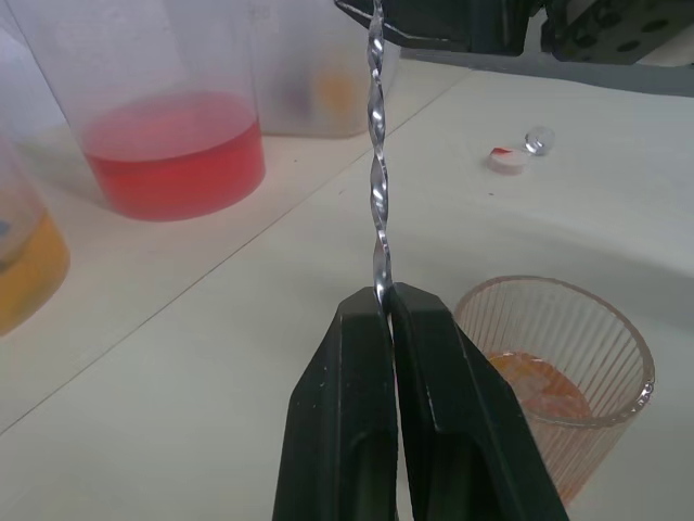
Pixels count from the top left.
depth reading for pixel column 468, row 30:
0.15 meters.
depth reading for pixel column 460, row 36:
0.15 meters.
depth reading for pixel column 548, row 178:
0.41 meters.
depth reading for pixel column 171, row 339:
0.29 meters.
